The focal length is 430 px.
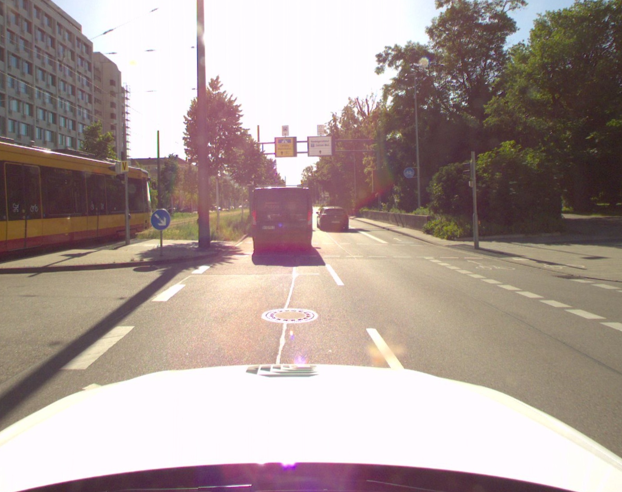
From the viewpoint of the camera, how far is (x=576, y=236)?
18.2 metres

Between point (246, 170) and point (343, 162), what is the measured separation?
2569 cm

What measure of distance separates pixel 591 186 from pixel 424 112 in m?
25.4

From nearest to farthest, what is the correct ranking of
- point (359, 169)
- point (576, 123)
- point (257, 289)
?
point (257, 289), point (576, 123), point (359, 169)

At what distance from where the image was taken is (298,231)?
13952 mm

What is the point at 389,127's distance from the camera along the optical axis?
3505 cm

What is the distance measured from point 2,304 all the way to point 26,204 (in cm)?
640

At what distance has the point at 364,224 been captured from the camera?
33.2 meters

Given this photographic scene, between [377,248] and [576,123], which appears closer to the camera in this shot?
[377,248]

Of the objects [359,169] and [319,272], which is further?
[359,169]

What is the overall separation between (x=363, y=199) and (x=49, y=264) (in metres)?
46.3

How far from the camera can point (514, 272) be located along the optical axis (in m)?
10.4

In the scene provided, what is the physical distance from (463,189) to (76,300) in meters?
18.2

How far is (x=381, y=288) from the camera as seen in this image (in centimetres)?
827

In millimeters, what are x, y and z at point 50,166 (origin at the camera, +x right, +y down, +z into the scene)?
(-8238, -2478, 12811)

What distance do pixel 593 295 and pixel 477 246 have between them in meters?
8.38

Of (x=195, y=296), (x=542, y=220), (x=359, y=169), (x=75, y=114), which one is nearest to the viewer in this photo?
(x=195, y=296)

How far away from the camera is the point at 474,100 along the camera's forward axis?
31336 millimetres

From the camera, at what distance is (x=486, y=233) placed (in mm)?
18875

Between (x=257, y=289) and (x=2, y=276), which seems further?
(x=2, y=276)

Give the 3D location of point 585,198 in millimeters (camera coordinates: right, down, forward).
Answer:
(25081, -4500, 41887)

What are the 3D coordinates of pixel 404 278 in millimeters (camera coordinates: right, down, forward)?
(1924, 650, 9451)

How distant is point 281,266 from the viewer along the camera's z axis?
1096cm
